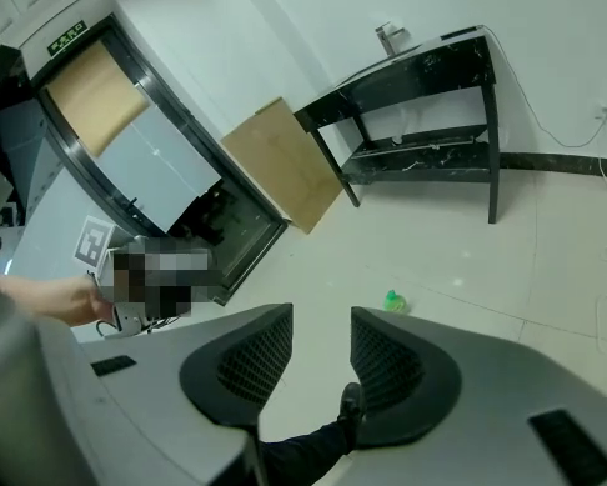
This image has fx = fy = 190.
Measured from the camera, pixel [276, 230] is 5.9 feet away.
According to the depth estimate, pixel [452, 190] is 3.0 feet from the camera.
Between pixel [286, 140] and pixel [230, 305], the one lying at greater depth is pixel [230, 305].
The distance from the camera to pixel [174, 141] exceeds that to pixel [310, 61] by 0.9 feet.
